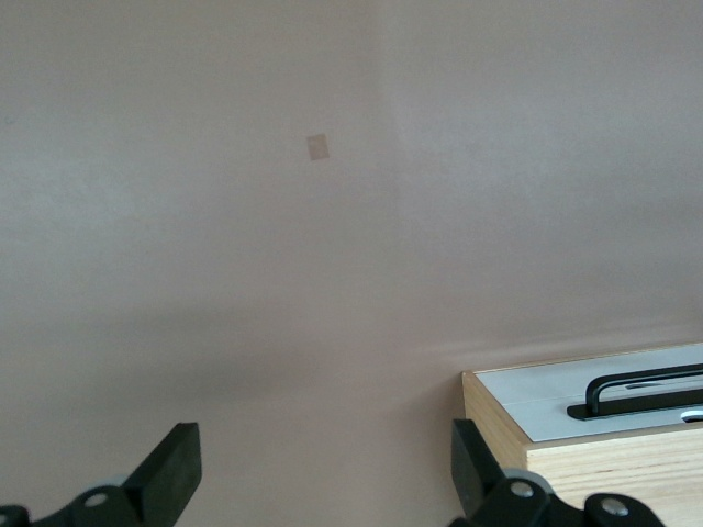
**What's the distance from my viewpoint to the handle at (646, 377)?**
16.1 inches

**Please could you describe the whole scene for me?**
Most of the view is a plain, greyish-beige surface with a small tan square mark on it. At the lower right is a pale wooden box-like object with a whitish top and a black handle. Two black gripper fingers reach in from the bottom edge.

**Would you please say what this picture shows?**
A robot's or hand-held gripper's dark fingers are in view near a light wooden box-like object with a black handle, against a plain pale surface.

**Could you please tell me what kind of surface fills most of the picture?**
A plain, pale, slightly shiny surface.

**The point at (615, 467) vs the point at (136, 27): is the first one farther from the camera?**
No

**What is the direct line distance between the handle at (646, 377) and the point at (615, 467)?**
3.9 inches

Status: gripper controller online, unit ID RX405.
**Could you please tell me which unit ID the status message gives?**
The unit ID is RX405.

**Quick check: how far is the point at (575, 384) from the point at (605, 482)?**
5.4 inches

